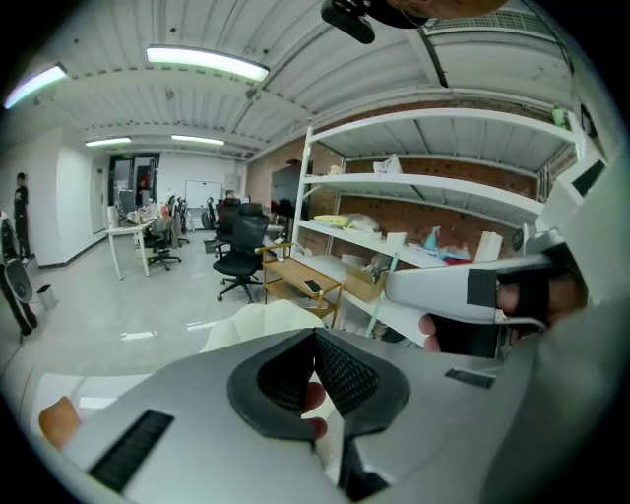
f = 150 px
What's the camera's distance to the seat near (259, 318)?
About 0.89 m
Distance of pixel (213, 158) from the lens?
About 3.81 m
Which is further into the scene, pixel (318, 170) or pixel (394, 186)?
Pixel (318, 170)
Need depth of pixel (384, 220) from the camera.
About 1.45 m
